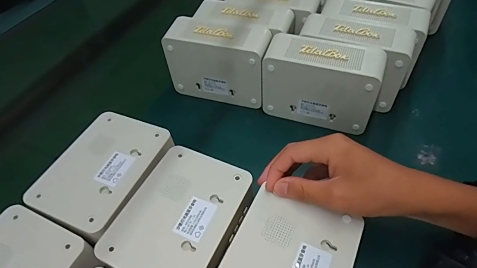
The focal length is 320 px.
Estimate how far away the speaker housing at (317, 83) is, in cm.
42.6
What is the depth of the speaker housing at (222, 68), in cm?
47.3
